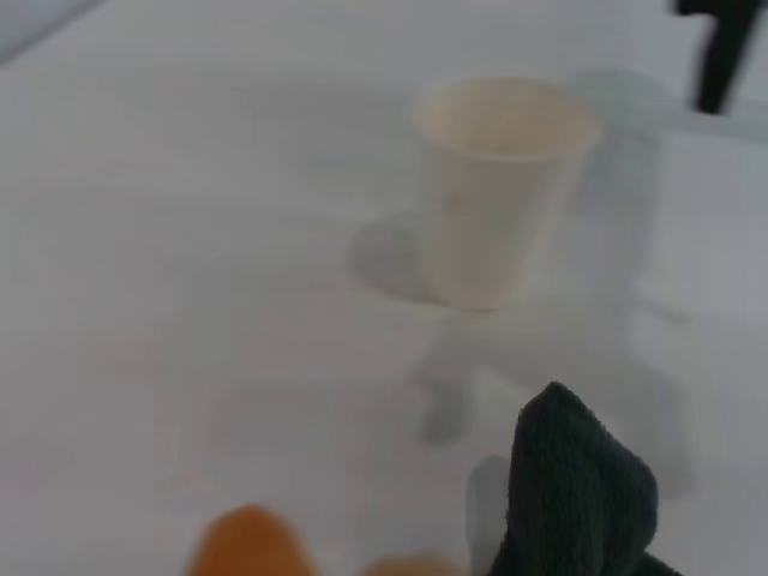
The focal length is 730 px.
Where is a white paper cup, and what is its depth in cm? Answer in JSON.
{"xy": [508, 141], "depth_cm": 31.2}
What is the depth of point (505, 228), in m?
0.288
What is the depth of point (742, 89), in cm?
49.9
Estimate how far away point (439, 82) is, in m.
0.489
